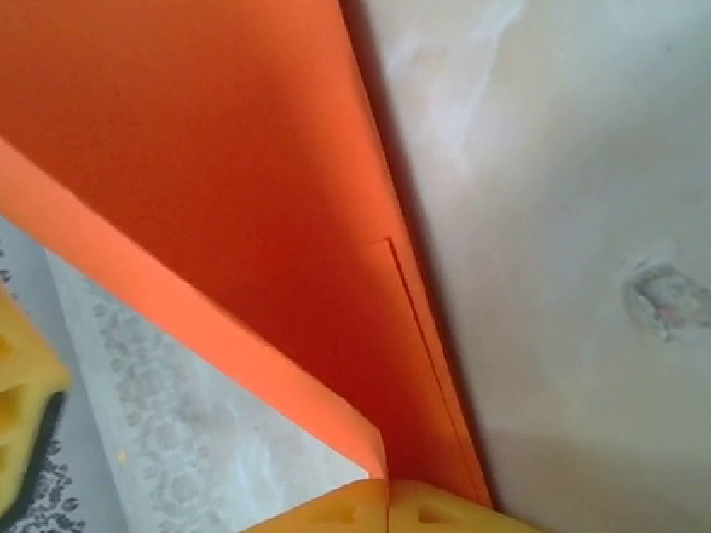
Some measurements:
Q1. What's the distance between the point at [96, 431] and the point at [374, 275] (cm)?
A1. 65.8 cm

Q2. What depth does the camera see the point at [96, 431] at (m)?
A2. 0.665 m

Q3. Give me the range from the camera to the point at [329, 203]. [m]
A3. 0.080 m

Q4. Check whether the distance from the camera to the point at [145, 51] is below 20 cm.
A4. yes

